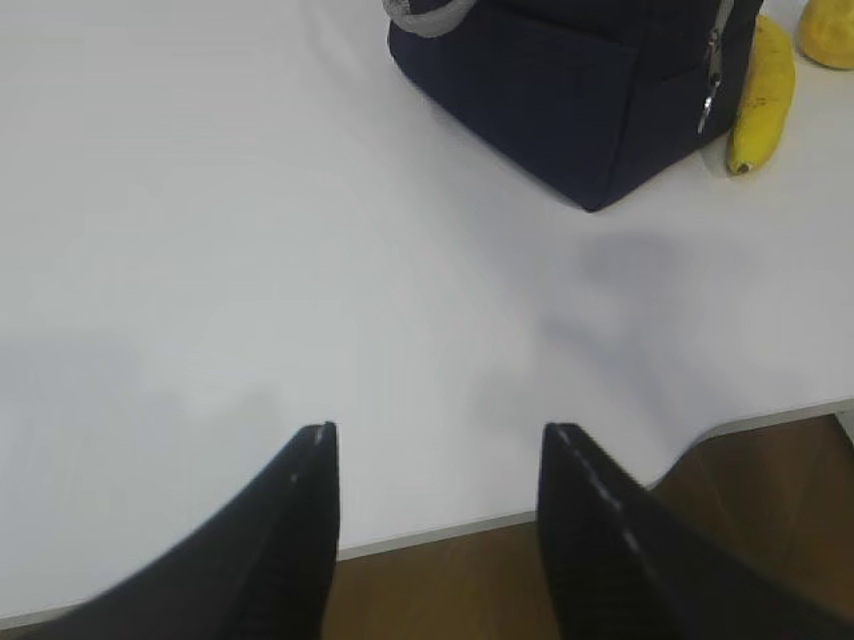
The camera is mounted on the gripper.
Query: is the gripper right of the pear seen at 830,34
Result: No
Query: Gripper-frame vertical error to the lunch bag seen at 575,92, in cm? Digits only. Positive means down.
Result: -6
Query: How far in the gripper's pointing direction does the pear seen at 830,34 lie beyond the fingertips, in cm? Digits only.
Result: 34
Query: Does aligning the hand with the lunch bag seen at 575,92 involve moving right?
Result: Yes
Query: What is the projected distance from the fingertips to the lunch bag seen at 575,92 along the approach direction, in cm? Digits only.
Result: 22
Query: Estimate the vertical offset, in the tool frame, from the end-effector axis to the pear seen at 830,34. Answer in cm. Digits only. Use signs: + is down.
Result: -8
